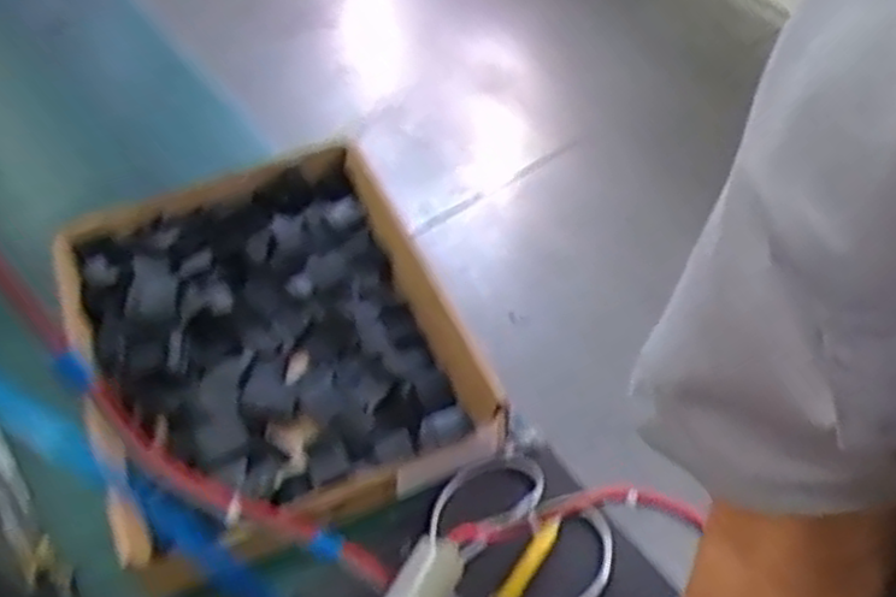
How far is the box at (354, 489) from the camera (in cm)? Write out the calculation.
Edge pixels: (113, 544), (497, 376)
Actual size ~ 30.0 cm
Size in the image = sqrt((497 - 113)**2 + (544 - 376)**2) = 419 px
Focal length ~ 870 px
Distance from the camera = focal length * actual size / size in the image = 870 * 30.0 / 419 = 62.3 cm
